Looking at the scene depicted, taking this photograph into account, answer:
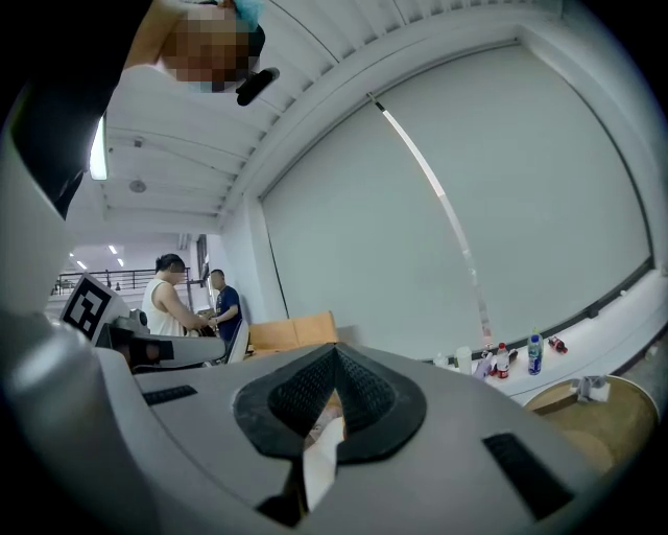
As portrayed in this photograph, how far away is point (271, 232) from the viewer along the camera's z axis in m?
1.73

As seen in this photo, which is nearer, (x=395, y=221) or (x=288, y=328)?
(x=395, y=221)

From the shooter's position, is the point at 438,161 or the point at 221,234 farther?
the point at 221,234

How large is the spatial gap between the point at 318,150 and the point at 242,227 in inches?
49.72

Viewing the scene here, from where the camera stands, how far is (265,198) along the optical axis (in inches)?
71.20

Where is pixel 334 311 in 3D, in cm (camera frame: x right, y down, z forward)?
(-2.3, 37.6, 125.9)

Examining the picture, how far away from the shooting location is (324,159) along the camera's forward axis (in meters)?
1.26

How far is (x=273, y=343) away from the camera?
4.423 feet

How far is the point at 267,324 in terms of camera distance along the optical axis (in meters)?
1.40

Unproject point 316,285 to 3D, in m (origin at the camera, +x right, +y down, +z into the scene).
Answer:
(-0.179, 0.173, 1.357)

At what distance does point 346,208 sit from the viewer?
1159 millimetres

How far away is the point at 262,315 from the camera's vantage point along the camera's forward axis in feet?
5.05

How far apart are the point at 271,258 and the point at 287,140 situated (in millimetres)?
1273

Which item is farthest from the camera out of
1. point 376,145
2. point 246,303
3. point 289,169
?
point 246,303

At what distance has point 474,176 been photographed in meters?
0.67

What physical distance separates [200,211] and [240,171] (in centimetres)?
107.6

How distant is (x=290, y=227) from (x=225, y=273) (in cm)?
150.9

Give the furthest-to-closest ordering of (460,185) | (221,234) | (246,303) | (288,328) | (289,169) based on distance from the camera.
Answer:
(221,234) > (246,303) > (289,169) > (288,328) > (460,185)

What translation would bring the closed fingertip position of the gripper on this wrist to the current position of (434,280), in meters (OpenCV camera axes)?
(0.580, 0.033, 0.735)

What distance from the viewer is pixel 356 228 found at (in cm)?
111.7

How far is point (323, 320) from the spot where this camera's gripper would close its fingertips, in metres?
1.01

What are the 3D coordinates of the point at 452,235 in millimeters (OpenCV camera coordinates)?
(654, -172, 773)

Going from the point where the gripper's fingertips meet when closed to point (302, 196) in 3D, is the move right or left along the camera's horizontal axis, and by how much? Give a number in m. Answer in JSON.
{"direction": "left", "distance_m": 0.331}

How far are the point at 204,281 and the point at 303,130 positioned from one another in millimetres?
5385

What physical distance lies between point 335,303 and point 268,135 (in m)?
1.83

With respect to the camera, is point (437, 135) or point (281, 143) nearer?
point (437, 135)

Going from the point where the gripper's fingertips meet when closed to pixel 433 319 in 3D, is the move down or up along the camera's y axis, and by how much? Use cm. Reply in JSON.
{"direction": "down", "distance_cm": 27.0}
